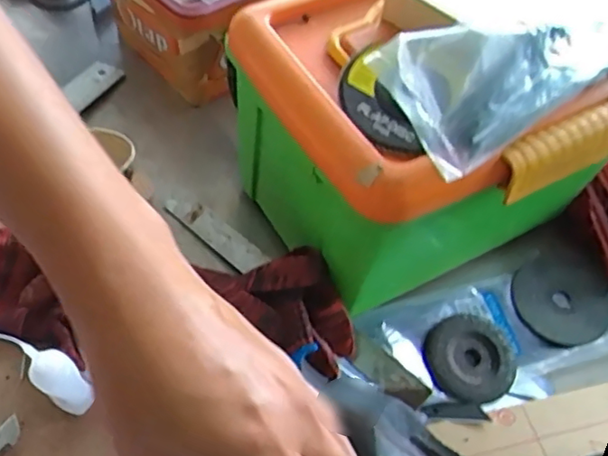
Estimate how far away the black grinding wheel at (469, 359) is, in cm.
51.3
